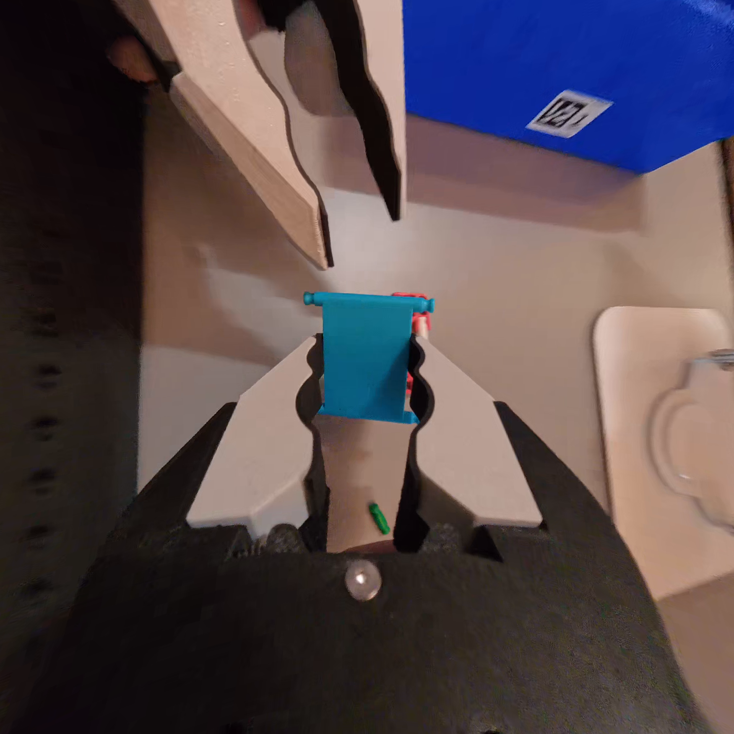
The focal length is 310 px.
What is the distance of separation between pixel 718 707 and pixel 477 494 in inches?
15.97

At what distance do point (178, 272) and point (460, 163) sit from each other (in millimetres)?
200

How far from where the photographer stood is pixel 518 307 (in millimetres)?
225

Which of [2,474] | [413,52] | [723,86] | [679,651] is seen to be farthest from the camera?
[679,651]

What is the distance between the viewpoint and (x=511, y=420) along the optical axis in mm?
86

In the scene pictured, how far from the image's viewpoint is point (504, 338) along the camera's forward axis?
22.0 cm

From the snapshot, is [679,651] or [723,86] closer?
[723,86]

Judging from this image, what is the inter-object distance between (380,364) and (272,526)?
0.083 meters

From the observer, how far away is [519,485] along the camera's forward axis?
0.069 m

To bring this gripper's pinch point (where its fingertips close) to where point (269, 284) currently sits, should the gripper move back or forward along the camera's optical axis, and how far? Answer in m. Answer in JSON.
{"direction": "forward", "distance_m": 0.023}

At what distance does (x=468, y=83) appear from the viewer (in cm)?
18.5

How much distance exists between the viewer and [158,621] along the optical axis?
1.76 inches

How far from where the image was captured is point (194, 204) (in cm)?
16.7

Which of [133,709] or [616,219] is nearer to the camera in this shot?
[133,709]

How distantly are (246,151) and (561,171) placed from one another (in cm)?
26.8

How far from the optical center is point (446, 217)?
213mm

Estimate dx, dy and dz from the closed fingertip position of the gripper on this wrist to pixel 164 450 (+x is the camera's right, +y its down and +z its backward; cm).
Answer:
(-10.1, 5.6, -0.1)

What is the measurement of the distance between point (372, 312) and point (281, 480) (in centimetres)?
7.9

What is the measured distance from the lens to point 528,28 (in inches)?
6.08

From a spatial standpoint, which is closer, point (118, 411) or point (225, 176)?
point (118, 411)

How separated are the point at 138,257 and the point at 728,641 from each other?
0.520 m

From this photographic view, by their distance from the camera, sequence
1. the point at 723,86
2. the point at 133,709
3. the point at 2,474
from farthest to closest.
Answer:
the point at 723,86 > the point at 2,474 > the point at 133,709

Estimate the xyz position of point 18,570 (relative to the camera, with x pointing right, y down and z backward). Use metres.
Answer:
(-0.136, 0.079, -0.120)

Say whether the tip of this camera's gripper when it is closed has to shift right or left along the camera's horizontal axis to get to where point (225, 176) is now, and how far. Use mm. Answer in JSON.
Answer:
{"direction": "left", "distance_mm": 80}

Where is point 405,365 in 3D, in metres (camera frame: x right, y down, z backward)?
(0.017, -0.001, -0.134)

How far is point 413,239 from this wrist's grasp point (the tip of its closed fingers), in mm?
92

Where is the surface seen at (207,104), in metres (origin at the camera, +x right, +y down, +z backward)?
(-0.042, -0.069, -0.080)
